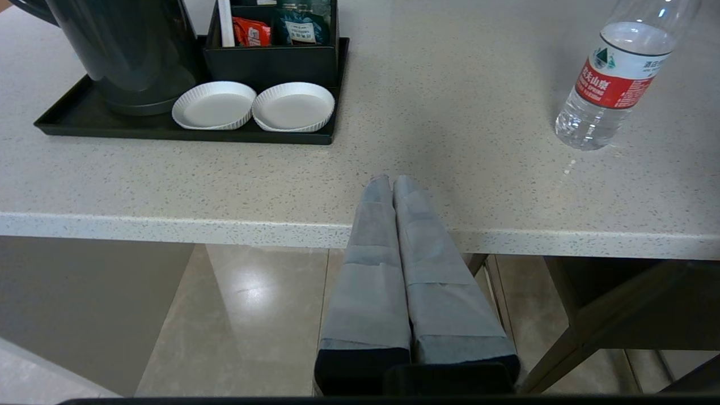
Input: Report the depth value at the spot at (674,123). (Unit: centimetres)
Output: 46.0 cm
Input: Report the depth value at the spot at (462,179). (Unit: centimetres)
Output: 39.7 cm
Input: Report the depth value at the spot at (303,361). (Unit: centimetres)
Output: 108.3 cm
